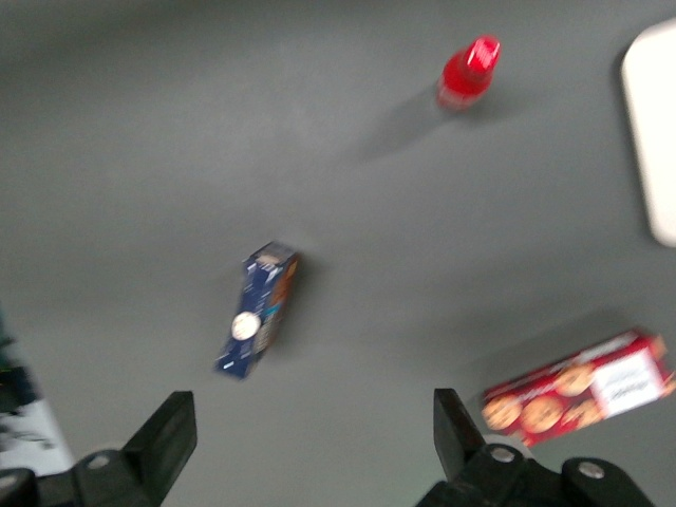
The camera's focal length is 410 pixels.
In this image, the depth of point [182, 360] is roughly 569 mm.
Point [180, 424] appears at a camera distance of 135 mm.
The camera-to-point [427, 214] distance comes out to 505 mm.
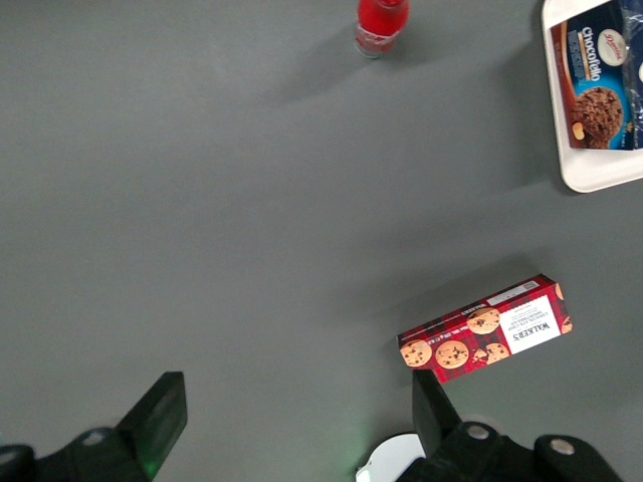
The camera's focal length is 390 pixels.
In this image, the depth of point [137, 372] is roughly 570 mm.
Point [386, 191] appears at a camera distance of 512 mm.
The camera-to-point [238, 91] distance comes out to 479 mm.
